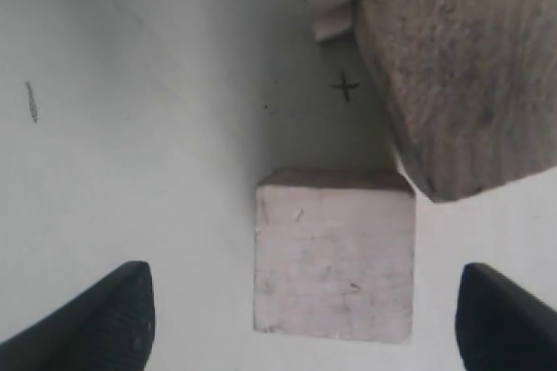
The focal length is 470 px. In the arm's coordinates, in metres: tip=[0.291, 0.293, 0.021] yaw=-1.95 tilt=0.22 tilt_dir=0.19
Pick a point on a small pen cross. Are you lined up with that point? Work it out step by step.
Small pen cross: at (343, 85)
Where the gripper would land: (310, 297)
Error right in the image ≈ 0.006 m
Error up in the image ≈ 0.053 m
Image right, in the arm's axes = (cos(yaw), sin(yaw)) = (cos(-1.95), sin(-1.95)) = (-0.370, -0.929)
Image up, in the arm's axes = (-sin(yaw), cos(yaw)) = (0.929, -0.370)
Move = error right * image right + error up * image up = 0.006 * (-0.370, -0.929) + 0.053 * (0.929, -0.370) = (0.047, -0.025) m
Target = tip + move = (0.291, 0.293) + (0.047, -0.025) = (0.338, 0.268) m
Length of the move = sqrt(0.047^2 + (-0.025)^2) = 0.053 m
Lined up (within 0.02 m)? 0.053 >= 0.02, so no
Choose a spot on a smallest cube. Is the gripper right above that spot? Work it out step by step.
Smallest cube: at (335, 255)
Where the gripper would land: (310, 297)
Error right in the image ≈ 0.005 m
Error up in the image ≈ 0.011 m
Image right, in the arm's axes = (cos(yaw), sin(yaw)) = (cos(-1.95), sin(-1.95)) = (-0.370, -0.929)
Image up, in the arm's axes = (-sin(yaw), cos(yaw)) = (0.929, -0.370)
Move = error right * image right + error up * image up = 0.005 * (-0.370, -0.929) + 0.011 * (0.929, -0.370) = (0.008, -0.009) m
Target = tip + move = (0.291, 0.293) + (0.008, -0.009) = (0.299, 0.284) m
Length of the move = sqrt(0.008^2 + (-0.009)^2) = 0.012 m
Lined up (within 0.02 m)? 0.012 < 0.02, so yes
